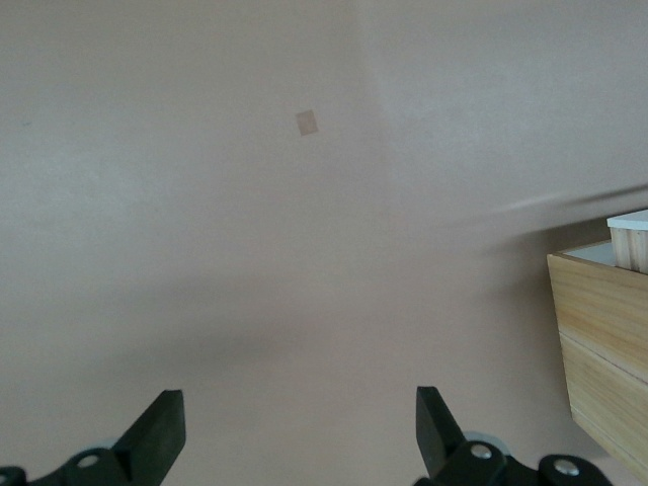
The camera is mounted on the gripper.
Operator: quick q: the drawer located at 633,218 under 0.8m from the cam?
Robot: yes
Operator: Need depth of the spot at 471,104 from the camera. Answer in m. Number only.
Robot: 0.513
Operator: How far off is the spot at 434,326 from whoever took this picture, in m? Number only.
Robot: 0.558
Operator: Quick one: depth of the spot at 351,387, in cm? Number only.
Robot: 57.2
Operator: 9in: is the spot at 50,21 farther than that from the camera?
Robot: yes
